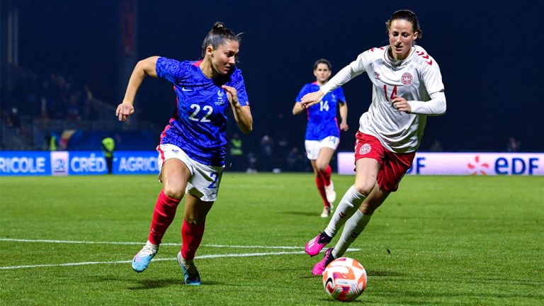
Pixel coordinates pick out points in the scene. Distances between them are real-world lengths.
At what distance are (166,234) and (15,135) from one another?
2134 inches

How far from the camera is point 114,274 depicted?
13531 millimetres

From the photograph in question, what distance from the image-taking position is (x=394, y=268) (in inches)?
571

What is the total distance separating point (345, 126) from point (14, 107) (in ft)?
170

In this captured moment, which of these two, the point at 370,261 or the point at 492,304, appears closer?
the point at 492,304

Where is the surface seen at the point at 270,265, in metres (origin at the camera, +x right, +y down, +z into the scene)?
(-0.02, 0.96, 14.90)

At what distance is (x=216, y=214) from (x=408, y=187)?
728 inches

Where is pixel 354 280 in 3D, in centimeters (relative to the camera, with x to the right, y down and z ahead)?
(52, 81, 1102)

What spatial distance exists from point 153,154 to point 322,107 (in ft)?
135

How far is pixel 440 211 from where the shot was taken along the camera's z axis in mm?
29484

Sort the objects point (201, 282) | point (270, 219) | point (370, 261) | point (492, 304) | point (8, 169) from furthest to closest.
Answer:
point (8, 169), point (270, 219), point (370, 261), point (201, 282), point (492, 304)

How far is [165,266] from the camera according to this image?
1473cm

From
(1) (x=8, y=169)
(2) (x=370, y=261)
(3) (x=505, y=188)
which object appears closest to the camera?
(2) (x=370, y=261)

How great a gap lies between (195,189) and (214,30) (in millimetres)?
1174

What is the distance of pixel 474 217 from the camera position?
87.8 ft

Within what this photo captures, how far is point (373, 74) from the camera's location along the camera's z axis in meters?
14.0

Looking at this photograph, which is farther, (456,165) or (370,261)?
(456,165)

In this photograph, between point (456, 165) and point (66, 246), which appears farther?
point (456, 165)

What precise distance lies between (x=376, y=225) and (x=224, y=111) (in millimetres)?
11250

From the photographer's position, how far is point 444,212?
94.6ft

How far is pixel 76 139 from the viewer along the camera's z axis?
71.2m

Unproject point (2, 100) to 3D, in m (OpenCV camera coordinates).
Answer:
(-12.19, -2.35, 78.50)

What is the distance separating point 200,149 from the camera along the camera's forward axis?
12.7 m
